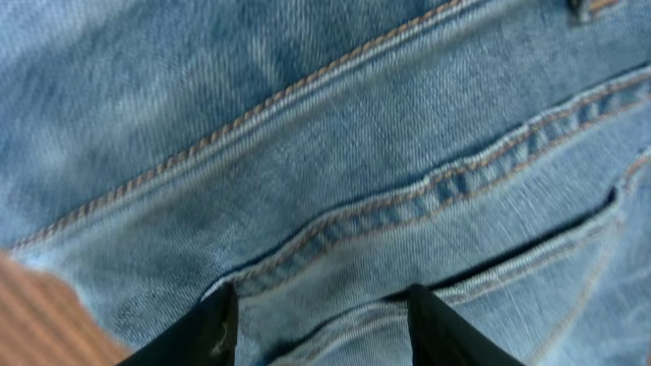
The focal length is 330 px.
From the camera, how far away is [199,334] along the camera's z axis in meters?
0.067

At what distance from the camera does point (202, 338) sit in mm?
69

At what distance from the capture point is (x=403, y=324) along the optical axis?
5.51 inches
